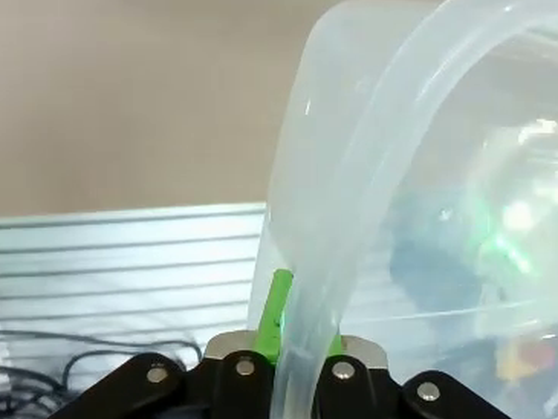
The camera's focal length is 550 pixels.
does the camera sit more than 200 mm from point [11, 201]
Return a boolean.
True
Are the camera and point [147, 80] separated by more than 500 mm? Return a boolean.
False
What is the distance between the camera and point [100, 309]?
Somewhere near 612 mm.
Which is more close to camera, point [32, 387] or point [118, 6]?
That would be point [118, 6].
